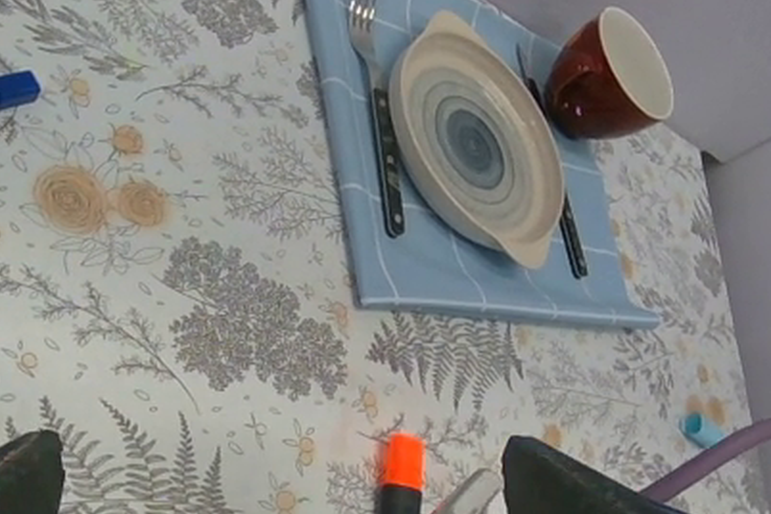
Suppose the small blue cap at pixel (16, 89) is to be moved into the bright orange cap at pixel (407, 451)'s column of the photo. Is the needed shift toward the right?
yes

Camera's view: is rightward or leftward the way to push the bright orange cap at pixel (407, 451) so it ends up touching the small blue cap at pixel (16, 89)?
leftward

